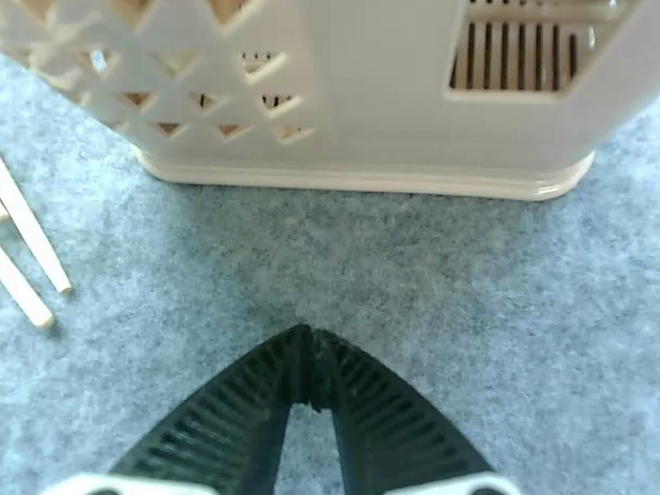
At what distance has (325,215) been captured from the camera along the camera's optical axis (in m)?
0.15

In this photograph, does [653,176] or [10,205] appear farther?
[10,205]

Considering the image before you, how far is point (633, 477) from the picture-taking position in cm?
12.6

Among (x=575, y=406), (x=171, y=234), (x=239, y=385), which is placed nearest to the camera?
(x=239, y=385)

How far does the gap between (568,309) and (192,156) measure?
11.7 cm

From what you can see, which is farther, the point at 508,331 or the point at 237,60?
the point at 508,331

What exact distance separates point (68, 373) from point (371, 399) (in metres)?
0.10

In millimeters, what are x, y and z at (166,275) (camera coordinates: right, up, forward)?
(-51, -9, 152)

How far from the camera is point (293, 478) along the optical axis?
134 millimetres

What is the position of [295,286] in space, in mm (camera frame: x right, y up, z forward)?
(-11, -12, 147)

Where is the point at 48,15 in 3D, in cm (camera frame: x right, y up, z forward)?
(-4.7, 3.9, 8.1)

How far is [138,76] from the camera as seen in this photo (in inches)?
3.87

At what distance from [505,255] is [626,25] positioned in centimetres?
8.1

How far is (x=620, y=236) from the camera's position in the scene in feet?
0.46

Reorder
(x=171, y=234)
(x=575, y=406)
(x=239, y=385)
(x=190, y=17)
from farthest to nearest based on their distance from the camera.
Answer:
(x=171, y=234)
(x=575, y=406)
(x=239, y=385)
(x=190, y=17)

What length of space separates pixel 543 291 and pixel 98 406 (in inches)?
5.32

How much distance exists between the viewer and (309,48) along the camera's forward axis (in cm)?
8.2

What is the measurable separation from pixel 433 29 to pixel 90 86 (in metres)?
0.07

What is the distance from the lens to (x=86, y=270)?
0.16m

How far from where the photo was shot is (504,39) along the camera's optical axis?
14.6 cm

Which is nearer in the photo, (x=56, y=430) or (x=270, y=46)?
(x=270, y=46)

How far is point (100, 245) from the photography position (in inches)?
6.17

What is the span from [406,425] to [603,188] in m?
0.10
